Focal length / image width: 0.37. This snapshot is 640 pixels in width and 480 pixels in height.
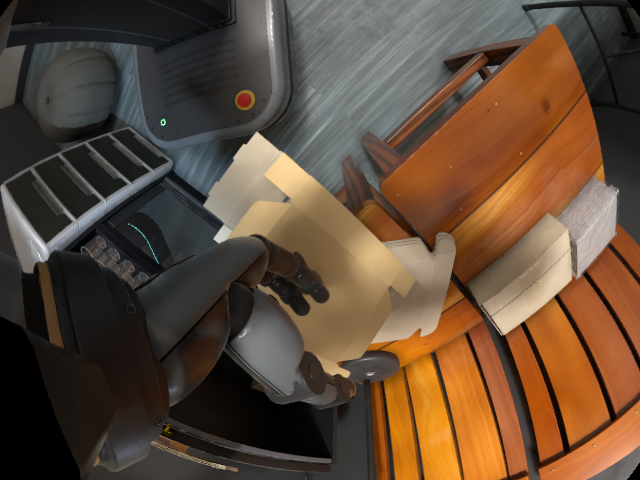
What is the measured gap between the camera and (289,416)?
706 mm

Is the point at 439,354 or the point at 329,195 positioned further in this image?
the point at 439,354

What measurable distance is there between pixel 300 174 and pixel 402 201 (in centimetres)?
15.8

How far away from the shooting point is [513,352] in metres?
0.402

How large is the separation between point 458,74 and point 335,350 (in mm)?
630

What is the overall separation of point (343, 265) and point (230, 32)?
0.545m

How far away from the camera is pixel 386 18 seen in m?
0.476

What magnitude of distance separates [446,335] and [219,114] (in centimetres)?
79.6

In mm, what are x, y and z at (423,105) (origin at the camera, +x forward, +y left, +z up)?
(439, -236, 306)

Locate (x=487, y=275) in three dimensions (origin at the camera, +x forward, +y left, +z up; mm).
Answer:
(393, -343, -73)

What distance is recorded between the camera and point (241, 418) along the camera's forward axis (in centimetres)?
68.8

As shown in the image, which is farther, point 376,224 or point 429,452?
point 429,452

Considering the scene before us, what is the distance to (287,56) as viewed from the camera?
43.8 cm

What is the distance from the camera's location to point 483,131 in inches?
10.46

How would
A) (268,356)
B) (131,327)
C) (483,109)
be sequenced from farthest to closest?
(483,109)
(268,356)
(131,327)

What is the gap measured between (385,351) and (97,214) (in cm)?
86.3

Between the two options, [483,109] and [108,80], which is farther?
[108,80]

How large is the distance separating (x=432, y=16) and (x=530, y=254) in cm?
75.8

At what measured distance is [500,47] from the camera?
10.70 inches

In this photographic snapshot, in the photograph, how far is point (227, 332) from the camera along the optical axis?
70 millimetres

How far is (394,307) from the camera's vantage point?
0.457 m

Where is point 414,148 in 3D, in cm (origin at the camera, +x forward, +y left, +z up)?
(30.4, -13.7, 13.3)

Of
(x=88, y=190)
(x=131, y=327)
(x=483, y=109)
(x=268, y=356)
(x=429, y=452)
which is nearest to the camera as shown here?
(x=131, y=327)
